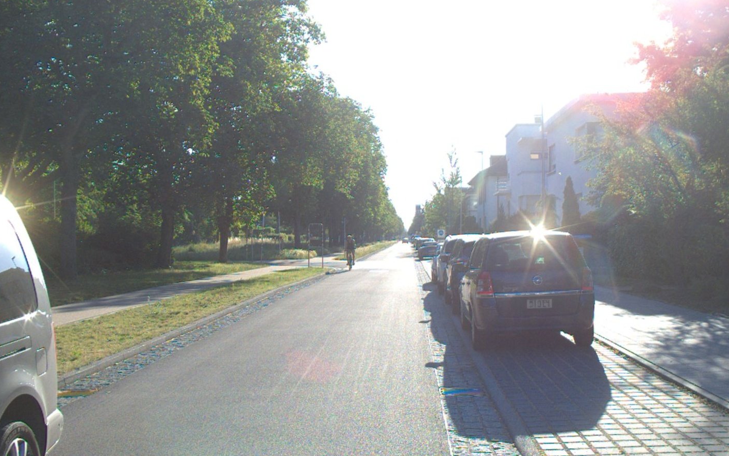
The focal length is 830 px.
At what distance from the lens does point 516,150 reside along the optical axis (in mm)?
63408

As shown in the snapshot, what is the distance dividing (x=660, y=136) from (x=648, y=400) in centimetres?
1278

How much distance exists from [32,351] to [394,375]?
579 cm

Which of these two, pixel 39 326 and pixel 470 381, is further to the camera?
pixel 470 381

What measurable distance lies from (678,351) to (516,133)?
5386 centimetres

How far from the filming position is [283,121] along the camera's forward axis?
133ft

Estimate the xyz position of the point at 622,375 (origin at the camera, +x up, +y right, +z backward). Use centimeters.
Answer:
(-161, 295, -945)

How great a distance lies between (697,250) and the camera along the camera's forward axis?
23.3 meters

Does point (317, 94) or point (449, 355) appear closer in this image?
point (449, 355)

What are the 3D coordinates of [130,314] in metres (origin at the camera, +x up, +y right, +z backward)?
(-1.67, -4.74, -16.95)

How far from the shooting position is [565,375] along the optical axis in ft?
31.1

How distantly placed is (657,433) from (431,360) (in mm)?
4641

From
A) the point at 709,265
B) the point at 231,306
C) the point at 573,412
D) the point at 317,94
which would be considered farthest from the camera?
the point at 317,94

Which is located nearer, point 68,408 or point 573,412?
point 68,408

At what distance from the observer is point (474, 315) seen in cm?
1231

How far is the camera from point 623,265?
25892mm

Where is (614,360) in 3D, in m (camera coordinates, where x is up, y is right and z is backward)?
(-1.60, 3.17, -10.47)

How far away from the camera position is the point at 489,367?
10386 mm

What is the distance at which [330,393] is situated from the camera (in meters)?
8.68

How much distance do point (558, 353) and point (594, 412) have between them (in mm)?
3773

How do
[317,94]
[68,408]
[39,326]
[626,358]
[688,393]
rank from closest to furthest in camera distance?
[39,326] < [68,408] < [688,393] < [626,358] < [317,94]

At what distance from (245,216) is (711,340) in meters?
35.3

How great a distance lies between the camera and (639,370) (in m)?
9.64
